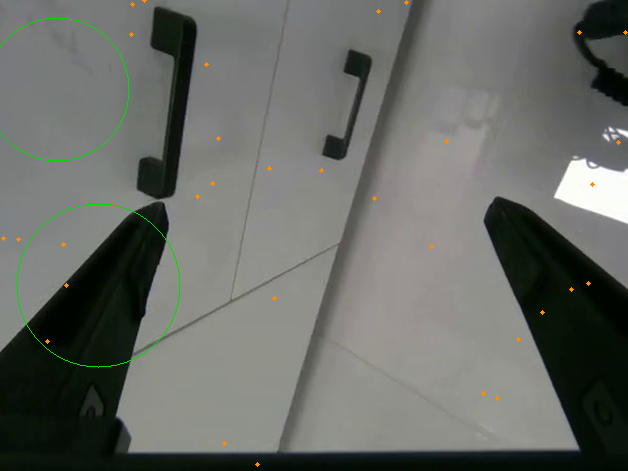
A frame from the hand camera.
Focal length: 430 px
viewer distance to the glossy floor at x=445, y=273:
0.619 m
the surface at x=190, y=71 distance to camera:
0.225 m
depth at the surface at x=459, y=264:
0.606 m
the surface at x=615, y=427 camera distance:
0.082 m
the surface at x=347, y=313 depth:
0.709 m
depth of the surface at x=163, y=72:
0.230 m
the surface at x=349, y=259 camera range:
0.688 m
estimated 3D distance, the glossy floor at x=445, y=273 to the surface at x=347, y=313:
0.177 m
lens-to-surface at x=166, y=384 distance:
0.343 m
